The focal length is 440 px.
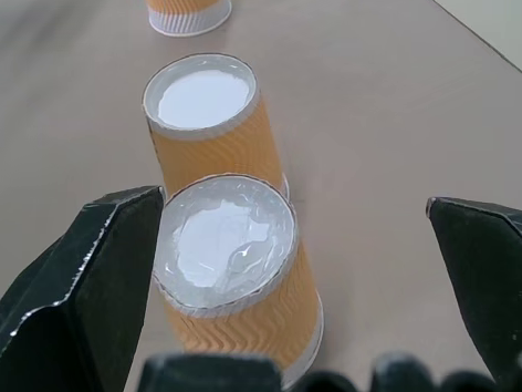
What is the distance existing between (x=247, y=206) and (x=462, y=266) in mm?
78

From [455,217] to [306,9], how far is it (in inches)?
12.86

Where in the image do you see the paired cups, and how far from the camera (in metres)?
[236, 274], 0.138 metres

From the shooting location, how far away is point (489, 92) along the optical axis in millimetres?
297

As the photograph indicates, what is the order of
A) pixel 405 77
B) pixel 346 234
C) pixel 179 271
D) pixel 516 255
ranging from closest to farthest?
pixel 516 255, pixel 179 271, pixel 346 234, pixel 405 77

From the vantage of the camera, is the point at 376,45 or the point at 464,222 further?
the point at 376,45

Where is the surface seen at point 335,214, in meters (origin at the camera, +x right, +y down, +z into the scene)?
(0.043, 0.010, 0.251)

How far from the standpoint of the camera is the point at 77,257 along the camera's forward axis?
65 millimetres

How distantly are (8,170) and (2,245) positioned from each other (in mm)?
58

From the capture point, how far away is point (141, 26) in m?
0.38

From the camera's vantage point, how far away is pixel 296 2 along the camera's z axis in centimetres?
38.0

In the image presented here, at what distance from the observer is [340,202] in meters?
0.26

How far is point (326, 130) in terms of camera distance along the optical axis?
0.29 m

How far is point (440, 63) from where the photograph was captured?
31.8cm

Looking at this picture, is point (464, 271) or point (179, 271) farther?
point (179, 271)

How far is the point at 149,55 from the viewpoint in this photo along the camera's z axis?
350mm

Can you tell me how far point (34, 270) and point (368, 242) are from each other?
19.8 centimetres

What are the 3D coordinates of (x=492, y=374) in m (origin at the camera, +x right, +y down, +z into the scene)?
(0.042, 0.032, 0.079)
